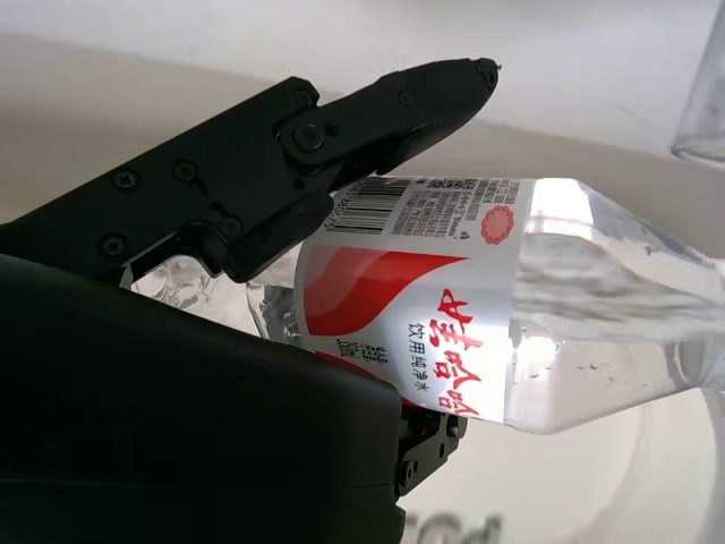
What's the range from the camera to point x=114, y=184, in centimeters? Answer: around 6.8 cm
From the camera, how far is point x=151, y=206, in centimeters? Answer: around 7.0 cm
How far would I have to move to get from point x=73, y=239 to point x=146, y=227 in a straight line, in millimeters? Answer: around 10 mm
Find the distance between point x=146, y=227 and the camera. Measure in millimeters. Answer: around 70 mm
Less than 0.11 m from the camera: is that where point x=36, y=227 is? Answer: yes
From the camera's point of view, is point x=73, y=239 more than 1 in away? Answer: yes
